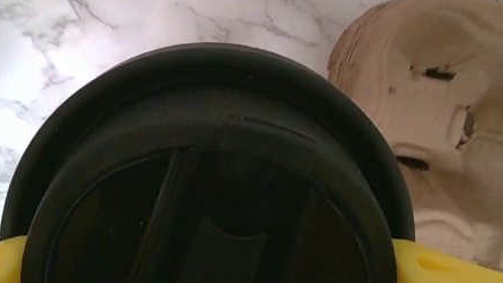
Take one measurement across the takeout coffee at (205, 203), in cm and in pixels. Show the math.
Actual size ≈ 8.2 cm
Endpoints: (6, 203), (408, 203)
Size in pixels = 408 - 6 = 402 px
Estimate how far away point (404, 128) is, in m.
0.22
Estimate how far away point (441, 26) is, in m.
0.18
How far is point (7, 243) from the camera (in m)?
0.09
